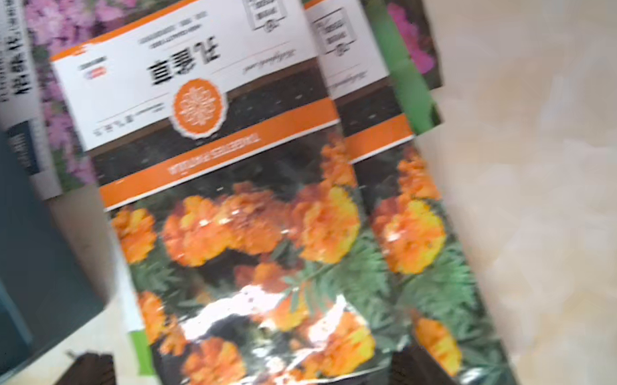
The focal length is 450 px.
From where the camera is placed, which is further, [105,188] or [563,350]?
[563,350]

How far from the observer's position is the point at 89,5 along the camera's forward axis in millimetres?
206

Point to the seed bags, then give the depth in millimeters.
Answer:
[225, 165], 185 millimeters

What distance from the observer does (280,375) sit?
195 millimetres

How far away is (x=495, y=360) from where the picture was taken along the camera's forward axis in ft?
0.661

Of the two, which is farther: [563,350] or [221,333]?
[563,350]

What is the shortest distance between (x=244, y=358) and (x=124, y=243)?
67 mm

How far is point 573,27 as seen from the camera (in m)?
0.212

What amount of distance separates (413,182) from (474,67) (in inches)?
2.29

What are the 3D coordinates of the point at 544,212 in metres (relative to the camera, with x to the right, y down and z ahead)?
(0.099, 0.006, 0.213)

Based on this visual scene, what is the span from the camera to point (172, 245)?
0.186 m

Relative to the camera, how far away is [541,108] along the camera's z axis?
0.212 metres

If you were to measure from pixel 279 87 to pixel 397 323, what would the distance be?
0.101m

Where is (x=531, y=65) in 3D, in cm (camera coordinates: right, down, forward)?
(9.7, -5.4, 21.2)

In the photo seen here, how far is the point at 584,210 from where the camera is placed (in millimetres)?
213

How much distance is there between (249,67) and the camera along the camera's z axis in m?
0.185

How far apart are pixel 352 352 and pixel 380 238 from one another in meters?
0.045
